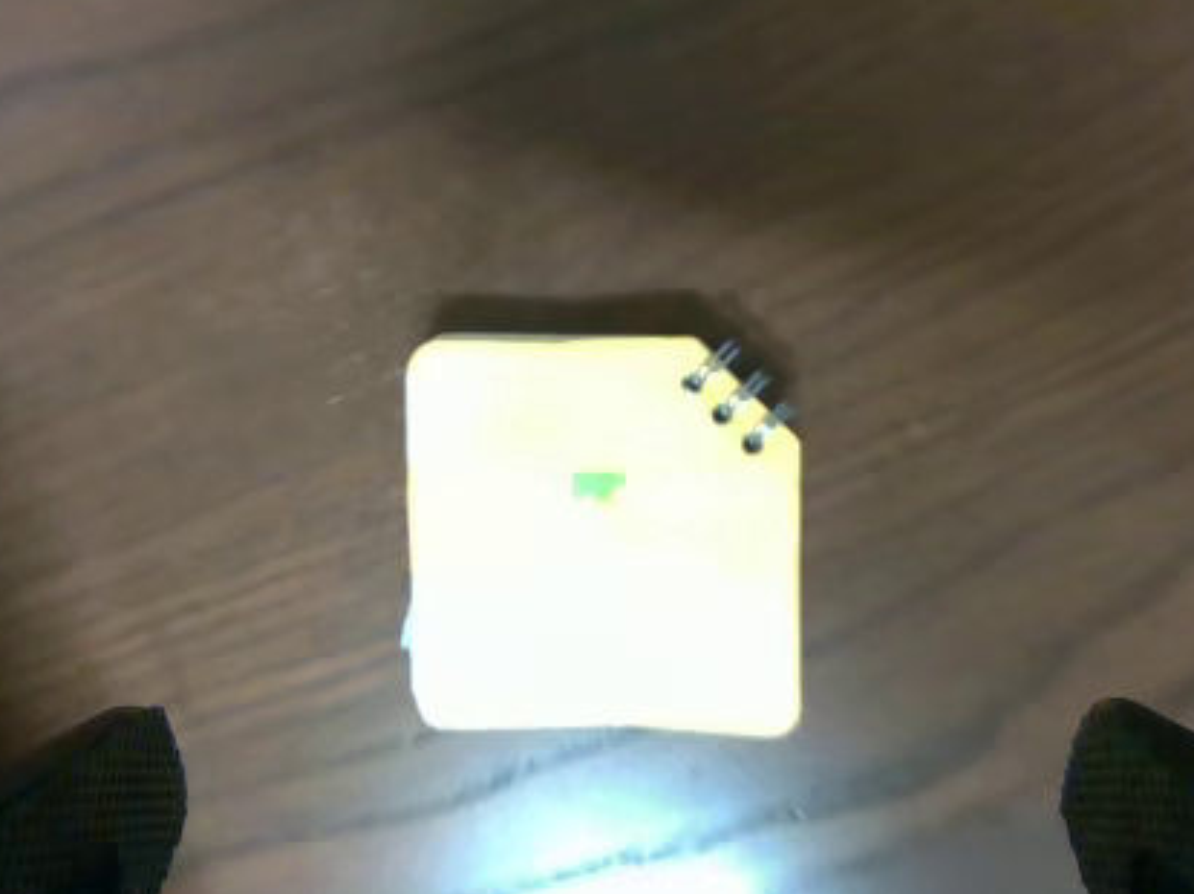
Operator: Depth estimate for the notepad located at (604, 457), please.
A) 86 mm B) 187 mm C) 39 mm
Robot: B) 187 mm
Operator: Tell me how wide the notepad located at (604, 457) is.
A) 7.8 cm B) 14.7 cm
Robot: A) 7.8 cm
